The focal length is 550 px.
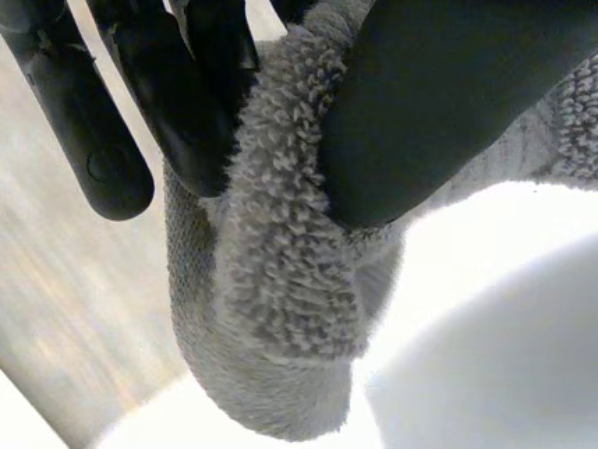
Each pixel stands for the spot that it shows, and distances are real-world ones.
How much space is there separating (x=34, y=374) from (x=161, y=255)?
8.18 inches

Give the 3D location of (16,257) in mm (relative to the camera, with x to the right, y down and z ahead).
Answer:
(-323, 37, 610)

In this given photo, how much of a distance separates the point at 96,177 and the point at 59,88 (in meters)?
0.02

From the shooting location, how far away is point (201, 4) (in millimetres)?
136

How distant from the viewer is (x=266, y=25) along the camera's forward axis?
1.981ft

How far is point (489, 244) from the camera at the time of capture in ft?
1.68

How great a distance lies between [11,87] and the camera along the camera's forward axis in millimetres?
573

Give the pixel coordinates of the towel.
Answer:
(287, 267)

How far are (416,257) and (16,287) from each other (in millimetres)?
453

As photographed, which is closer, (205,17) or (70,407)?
(205,17)

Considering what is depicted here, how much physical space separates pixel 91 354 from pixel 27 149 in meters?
0.25

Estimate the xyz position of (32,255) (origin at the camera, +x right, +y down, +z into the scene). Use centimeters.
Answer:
(-30.5, 3.6, 61.3)

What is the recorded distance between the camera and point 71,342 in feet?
2.10

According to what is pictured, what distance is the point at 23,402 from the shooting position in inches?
24.57

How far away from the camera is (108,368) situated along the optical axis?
2.146 feet

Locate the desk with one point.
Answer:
(552, 407)

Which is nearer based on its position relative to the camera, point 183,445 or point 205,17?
point 205,17

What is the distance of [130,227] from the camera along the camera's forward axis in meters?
0.62

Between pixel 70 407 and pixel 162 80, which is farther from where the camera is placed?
pixel 70 407
